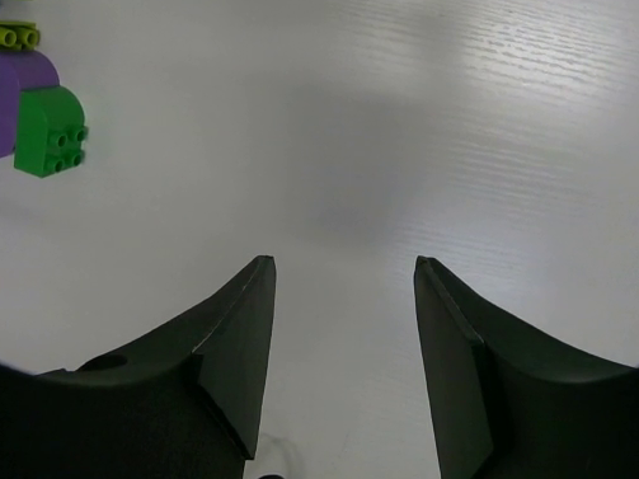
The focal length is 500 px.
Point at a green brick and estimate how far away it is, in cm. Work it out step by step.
Pixel: (52, 132)
Edges: (47, 175), (56, 88)
Span in the image = √((56 - 47)² + (175 - 88)²) = 87 px
Actual span ≈ 5.2 cm
Depth = focal length × actual span / span in the image = 500 × 5.2 / 87 = 29.9 cm
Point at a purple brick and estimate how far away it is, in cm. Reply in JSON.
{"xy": [18, 71], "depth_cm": 27.6}
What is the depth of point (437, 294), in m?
0.11
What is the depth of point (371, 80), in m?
0.27
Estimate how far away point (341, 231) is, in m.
0.30
